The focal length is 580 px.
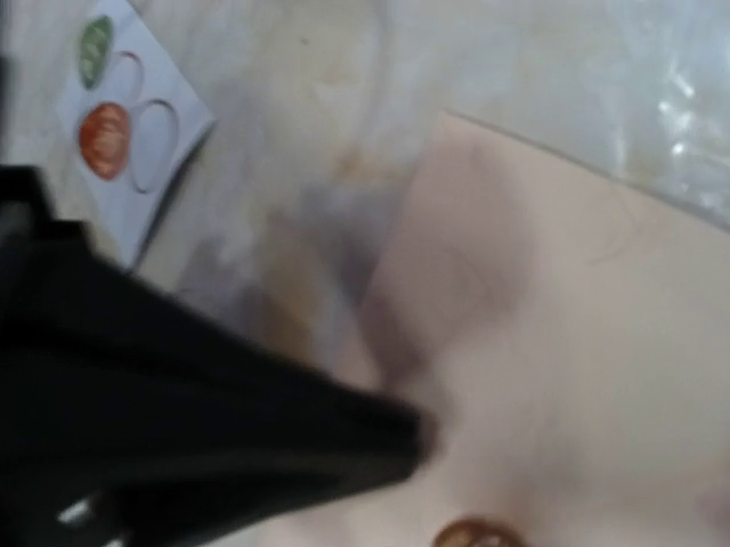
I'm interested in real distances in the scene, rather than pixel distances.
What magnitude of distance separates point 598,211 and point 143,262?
0.150 meters

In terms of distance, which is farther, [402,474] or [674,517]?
[402,474]

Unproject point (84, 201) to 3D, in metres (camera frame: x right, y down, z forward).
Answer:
(-0.113, -0.030, 0.225)

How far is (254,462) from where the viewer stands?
3.82 inches

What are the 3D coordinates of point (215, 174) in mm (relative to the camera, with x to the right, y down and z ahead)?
(-43, -29, 169)

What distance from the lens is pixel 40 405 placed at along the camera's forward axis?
0.269ft

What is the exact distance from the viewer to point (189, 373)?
0.098 metres

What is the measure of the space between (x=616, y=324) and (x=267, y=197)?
95 millimetres

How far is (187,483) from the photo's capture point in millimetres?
119

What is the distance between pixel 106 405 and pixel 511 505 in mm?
76

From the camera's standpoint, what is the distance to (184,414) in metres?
0.092

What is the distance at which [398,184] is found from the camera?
127 mm

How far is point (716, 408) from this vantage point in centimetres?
8.4

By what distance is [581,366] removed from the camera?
100 mm

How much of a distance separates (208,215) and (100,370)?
3.38 inches

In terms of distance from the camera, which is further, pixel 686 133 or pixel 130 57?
pixel 130 57

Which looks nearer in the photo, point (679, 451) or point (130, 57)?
point (679, 451)

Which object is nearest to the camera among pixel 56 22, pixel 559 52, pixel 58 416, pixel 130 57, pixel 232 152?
pixel 58 416

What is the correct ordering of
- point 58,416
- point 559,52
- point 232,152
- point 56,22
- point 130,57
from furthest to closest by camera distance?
1. point 56,22
2. point 130,57
3. point 232,152
4. point 559,52
5. point 58,416

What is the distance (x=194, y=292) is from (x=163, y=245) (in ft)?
0.078

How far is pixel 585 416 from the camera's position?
0.098m

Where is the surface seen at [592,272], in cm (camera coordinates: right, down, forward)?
(4.1, 0.0, 9.9)
